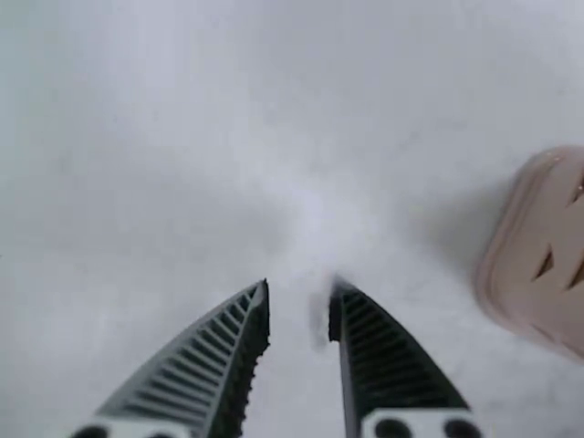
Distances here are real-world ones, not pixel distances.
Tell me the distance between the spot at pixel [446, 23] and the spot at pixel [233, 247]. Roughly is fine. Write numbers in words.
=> one hundred fifteen millimetres
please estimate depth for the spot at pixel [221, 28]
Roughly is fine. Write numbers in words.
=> one hundred fifty-three millimetres
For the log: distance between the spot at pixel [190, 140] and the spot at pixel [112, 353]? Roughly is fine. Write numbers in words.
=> eighty-seven millimetres
